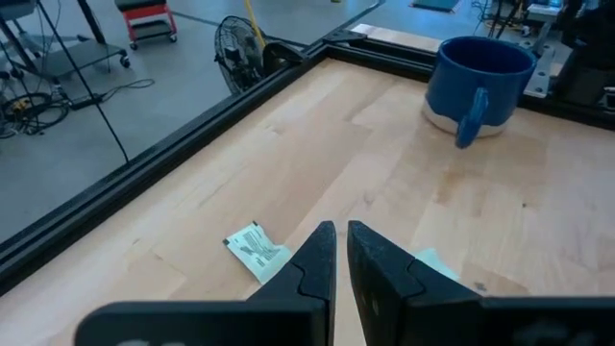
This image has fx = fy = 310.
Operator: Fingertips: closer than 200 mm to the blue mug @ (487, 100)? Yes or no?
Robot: no
